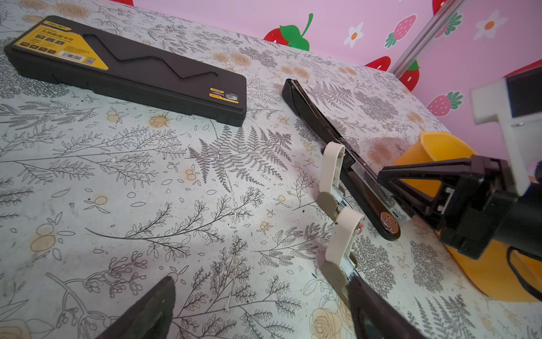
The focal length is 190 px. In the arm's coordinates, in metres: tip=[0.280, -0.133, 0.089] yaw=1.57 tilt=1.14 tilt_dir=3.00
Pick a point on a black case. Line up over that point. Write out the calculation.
Black case: at (151, 76)
Spot straight below the gripper: (232, 306)
Offset right in the picture: about -0.125 m
Offset up in the picture: about 0.216 m
Picture right, in the arm's axes = (cos(yaw), sin(yaw)) = (cos(1.57), sin(1.57)) = (0.001, 1.000)
Picture up, in the arm's axes = (-sin(yaw), cos(yaw)) = (-1.000, 0.001)
Move = offset right * picture right + offset up * picture up = -0.125 * (0.001, 1.000) + 0.216 * (-1.000, 0.001) = (-0.216, -0.125) m
New position = tip + move = (0.280, -0.133) + (-0.216, -0.125) = (0.064, -0.258) m
Length of the move = sqrt((-0.216)^2 + (-0.125)^2) = 0.250 m
Lined up already (within 0.02 m)? 0.250 >= 0.02, so no
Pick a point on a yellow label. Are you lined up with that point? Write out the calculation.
Yellow label: at (48, 23)
Spot straight below the gripper: (232, 306)
Offset right in the picture: about -0.245 m
Offset up in the picture: about 0.254 m
Picture right, in the arm's axes = (cos(yaw), sin(yaw)) = (cos(1.57), sin(1.57)) = (0.001, 1.000)
Picture up, in the arm's axes = (-sin(yaw), cos(yaw)) = (-1.000, 0.001)
Move = offset right * picture right + offset up * picture up = -0.245 * (0.001, 1.000) + 0.254 * (-1.000, 0.001) = (-0.254, -0.245) m
New position = tip + move = (0.280, -0.133) + (-0.254, -0.245) = (0.026, -0.378) m
Length of the move = sqrt((-0.254)^2 + (-0.245)^2) = 0.353 m
Lined up (within 0.02 m)? 0.353 >= 0.02, so no
